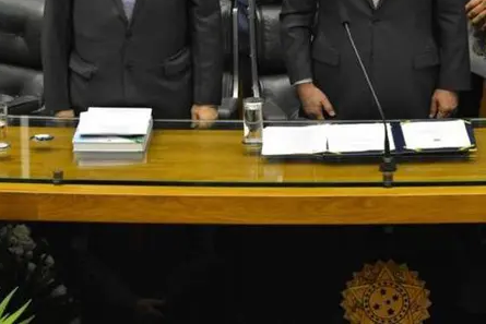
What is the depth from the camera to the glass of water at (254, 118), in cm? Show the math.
Opposite edges: (253, 96), (253, 145)
True size across the view ≈ 13.1 cm
Size in pixels = 145 - 96 = 49 px
Focal length ≈ 3140 px
Distance from the camera = focal length · true size / size in pixels = 3140 · 13.1 / 49 = 839.5 cm
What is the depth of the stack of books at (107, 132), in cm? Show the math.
Opposite edges: (72, 138), (150, 138)
True size across the view ≈ 20.6 cm
Size in pixels = 150 - 72 = 78 px
Distance from the camera = focal length · true size / size in pixels = 3140 · 20.6 / 78 = 829.3 cm
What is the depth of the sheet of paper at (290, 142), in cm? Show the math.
Opposite edges: (261, 141), (326, 139)
True size across the view ≈ 17.1 cm
Size in pixels = √((326 - 261)² + (141 - 139)²) = 65 px
Distance from the camera = focal length · true size / size in pixels = 3140 · 17.1 / 65 = 826.1 cm
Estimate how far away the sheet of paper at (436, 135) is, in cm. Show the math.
Opposite edges: (402, 137), (469, 134)
True size across the view ≈ 17.6 cm
Size in pixels = √((469 - 402)² + (137 - 134)²) = 67 px
Distance from the camera = focal length · true size / size in pixels = 3140 · 17.6 / 67 = 824.8 cm
